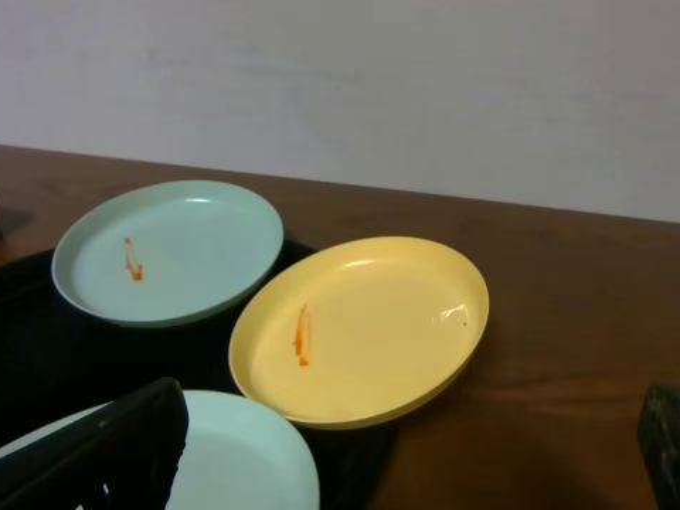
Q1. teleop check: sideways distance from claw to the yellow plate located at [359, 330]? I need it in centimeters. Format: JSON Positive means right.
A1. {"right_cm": -3.7}

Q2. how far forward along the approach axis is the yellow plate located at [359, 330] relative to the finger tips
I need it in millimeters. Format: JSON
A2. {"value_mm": 219}

